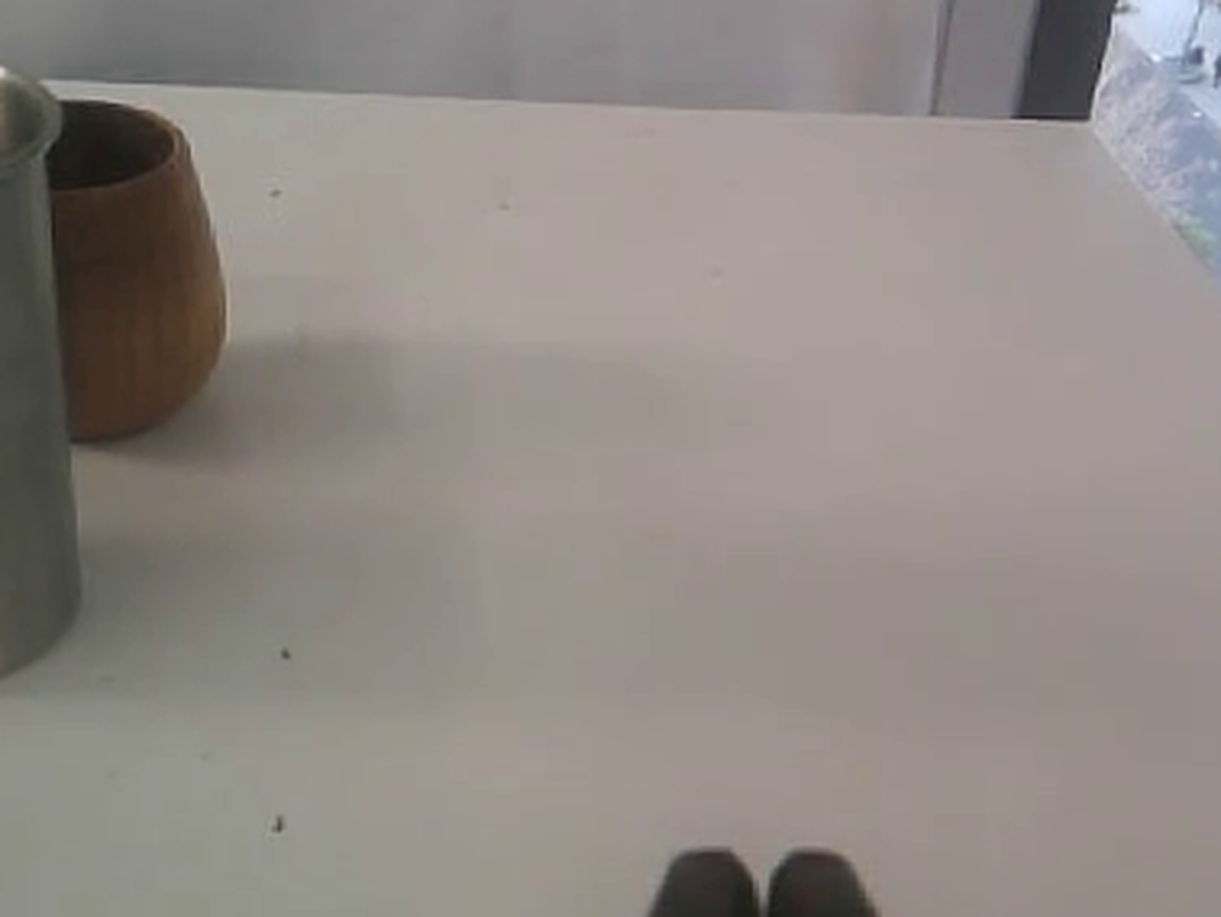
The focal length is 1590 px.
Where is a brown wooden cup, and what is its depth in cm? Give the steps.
Pixel: (134, 247)
Edges: (123, 109), (153, 424)
Size in pixels = sqrt((153 - 123)^2 + (424 - 109)^2) = 316 px
Real size ≈ 9.2 cm
Depth = focal length * real size / size in pixels = 1590 * 9.2 / 316 = 46.3 cm
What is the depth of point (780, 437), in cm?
53.6
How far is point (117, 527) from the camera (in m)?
0.454
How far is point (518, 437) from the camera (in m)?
0.519
